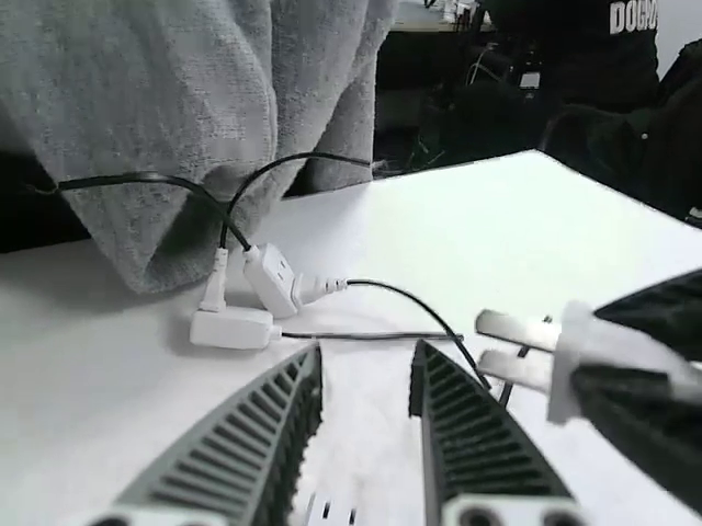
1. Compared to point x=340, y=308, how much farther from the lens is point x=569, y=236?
About 9.9 centimeters.
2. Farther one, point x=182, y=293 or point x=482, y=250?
Looks like point x=482, y=250.
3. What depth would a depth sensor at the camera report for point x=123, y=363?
Maybe 26.9 centimeters.
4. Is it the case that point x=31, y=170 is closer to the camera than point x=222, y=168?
no
